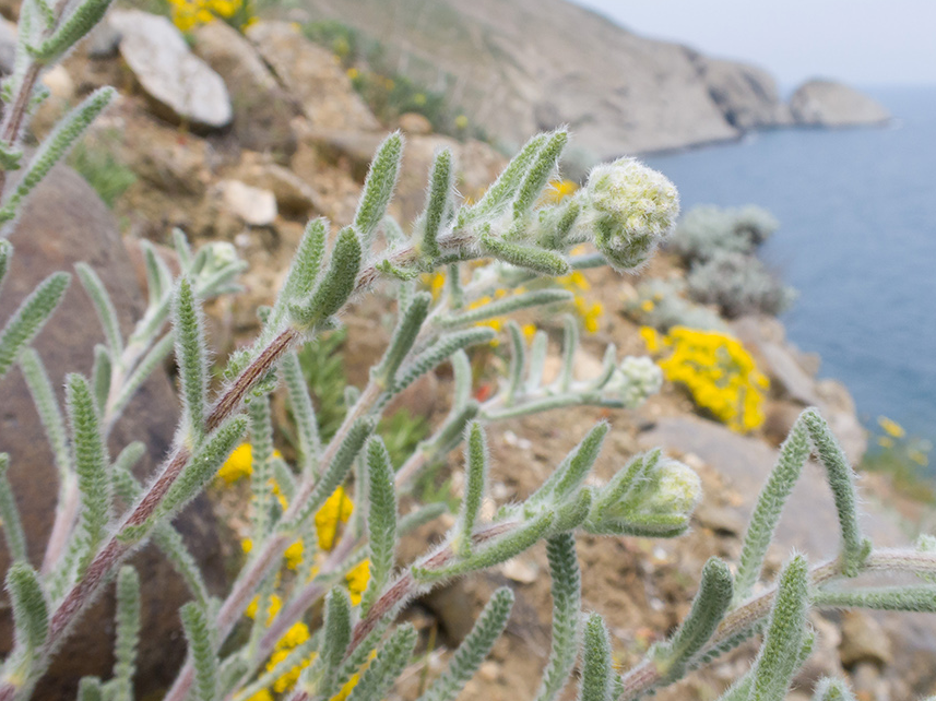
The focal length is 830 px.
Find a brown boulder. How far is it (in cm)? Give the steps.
Location: (248, 87)
Edges: (209, 22), (286, 152)
Size in the image = sqrt((286 - 209)**2 + (152 - 22)**2) = 151 px
True size ~ 20.3 cm
Distance = focal length * true size / size in the image = 830 * 20.3 / 151 = 111.6 cm
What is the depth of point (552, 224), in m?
0.305
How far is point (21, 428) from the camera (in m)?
0.465
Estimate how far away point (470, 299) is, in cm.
39.7
